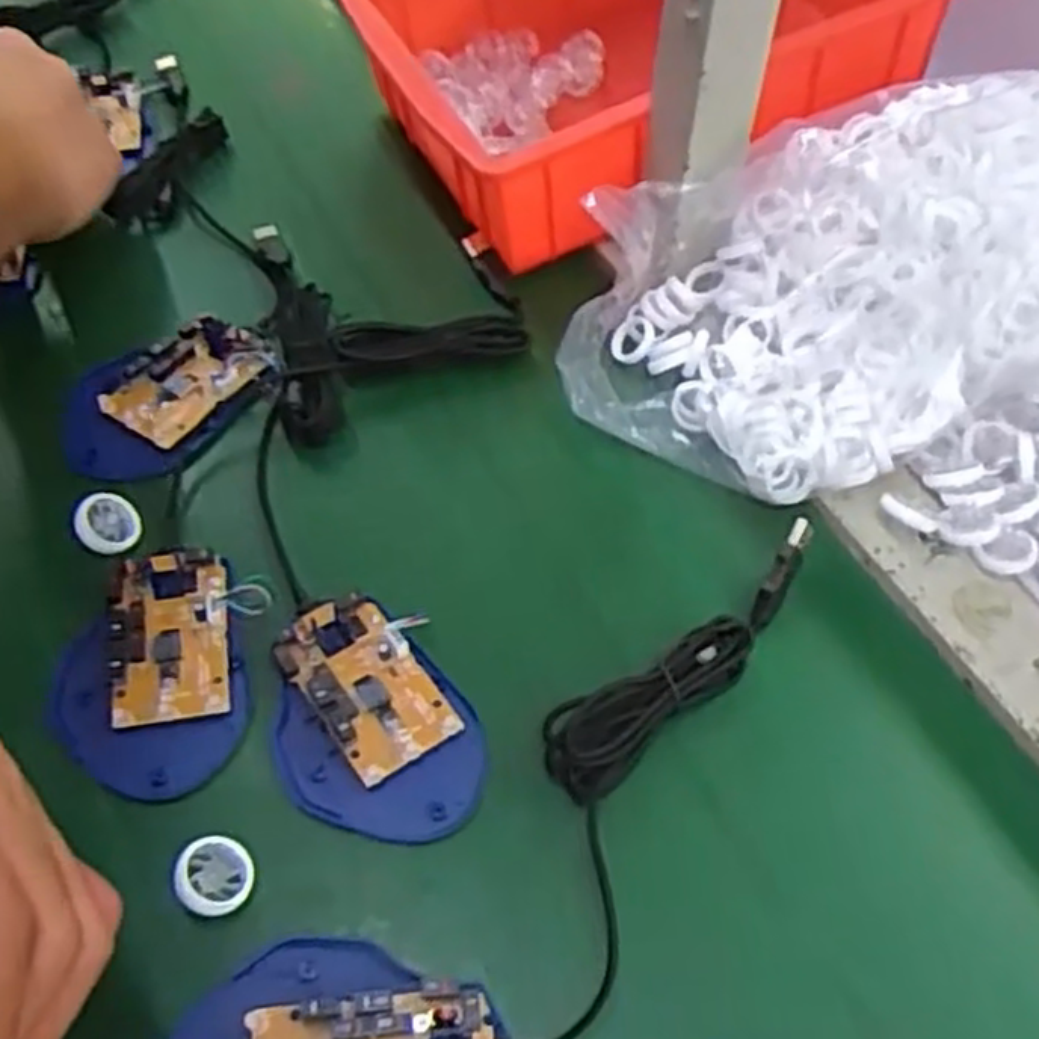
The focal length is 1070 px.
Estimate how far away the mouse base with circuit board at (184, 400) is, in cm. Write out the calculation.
Endpoints: (64, 454), (276, 351)
True size: about 11.4 cm
Apparent size = sqrt((276 - 64)^2 + (454 - 351)^2) = 236 px
Depth = focal length * true size / apparent size = 1070 * 11.4 / 236 = 51.7 cm
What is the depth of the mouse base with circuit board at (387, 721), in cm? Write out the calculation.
Endpoints: (375, 601), (375, 840)
True size: about 9.4 cm
Apparent size = 840 - 601 = 239 px
Depth = focal length * true size / apparent size = 1070 * 9.4 / 239 = 42.1 cm
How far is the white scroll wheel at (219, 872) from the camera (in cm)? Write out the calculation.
Endpoints: (214, 834), (214, 919)
True size: about 3.0 cm
Apparent size = 919 - 834 = 85 px
Depth = focal length * true size / apparent size = 1070 * 3.0 / 85 = 37.8 cm
